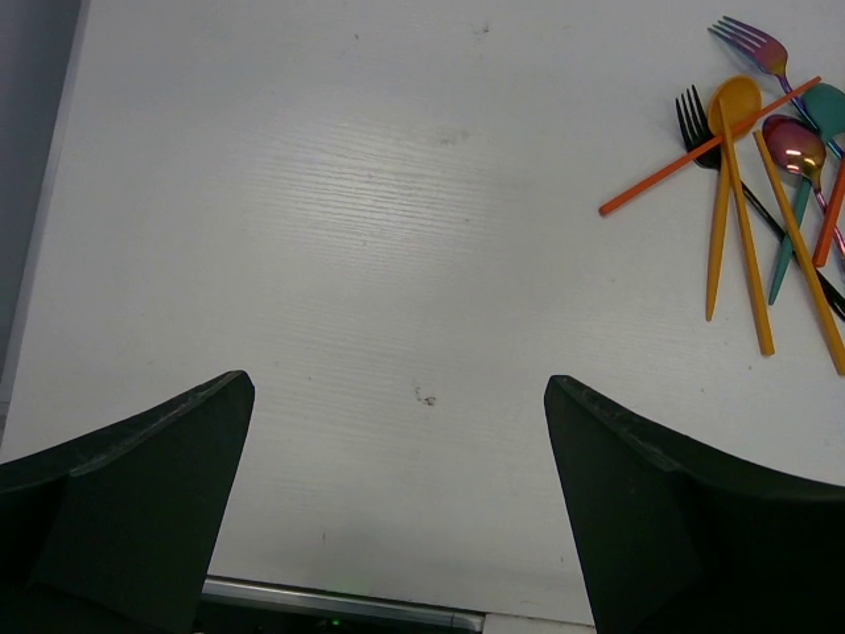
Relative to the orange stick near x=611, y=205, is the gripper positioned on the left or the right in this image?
Left
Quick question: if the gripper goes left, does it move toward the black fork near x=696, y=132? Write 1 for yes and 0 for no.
0
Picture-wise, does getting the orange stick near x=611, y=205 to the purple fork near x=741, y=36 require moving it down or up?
Up
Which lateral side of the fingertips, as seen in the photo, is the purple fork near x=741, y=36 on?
Right
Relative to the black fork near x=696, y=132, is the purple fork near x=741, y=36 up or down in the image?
Up
